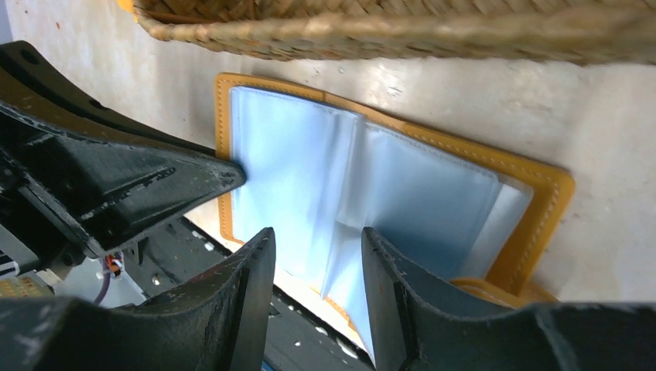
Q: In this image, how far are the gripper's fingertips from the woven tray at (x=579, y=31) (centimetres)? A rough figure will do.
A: 12 cm.
